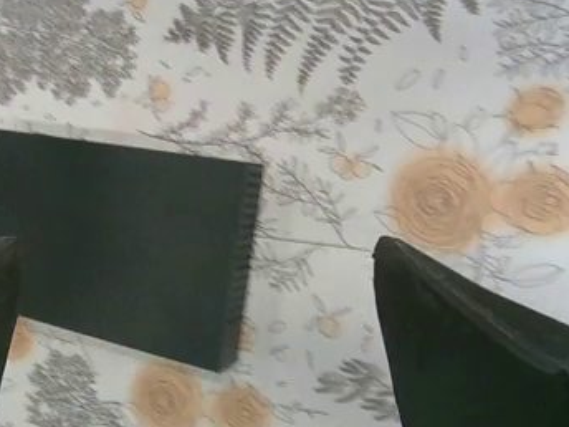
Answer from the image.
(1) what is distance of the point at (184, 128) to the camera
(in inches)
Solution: 13.3 in.
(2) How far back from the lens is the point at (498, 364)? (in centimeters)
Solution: 9.5 cm.
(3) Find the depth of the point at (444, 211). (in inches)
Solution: 11.8 in.
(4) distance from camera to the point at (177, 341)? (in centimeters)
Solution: 31.3 cm.
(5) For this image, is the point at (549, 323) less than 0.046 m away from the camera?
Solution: No.
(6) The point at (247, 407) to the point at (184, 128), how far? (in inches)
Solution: 5.7 in.
